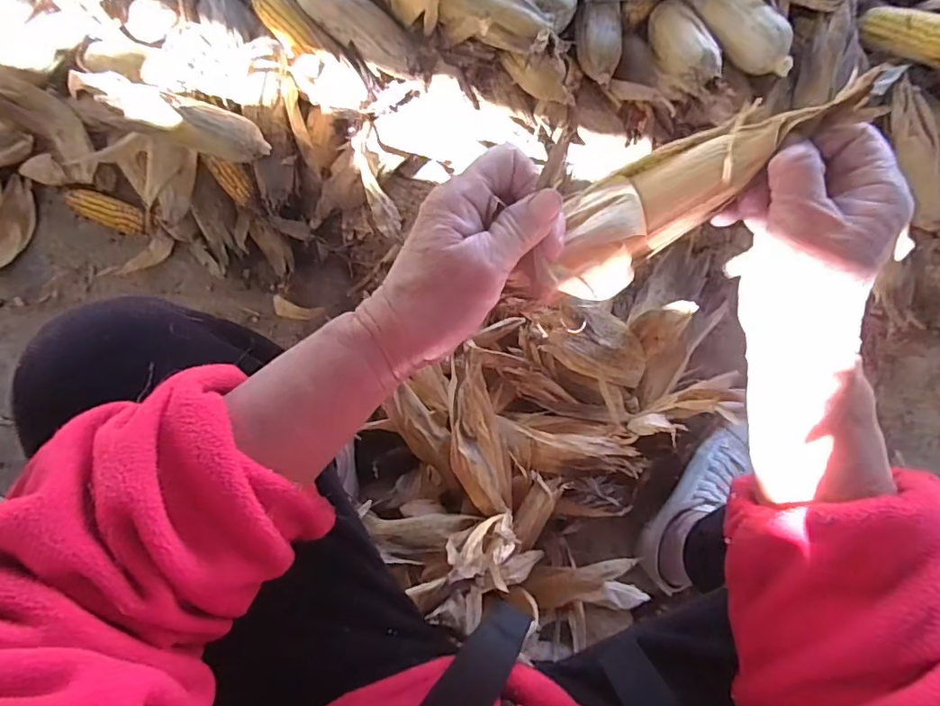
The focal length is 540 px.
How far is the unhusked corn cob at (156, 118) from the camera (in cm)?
70.7
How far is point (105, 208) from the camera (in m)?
0.784
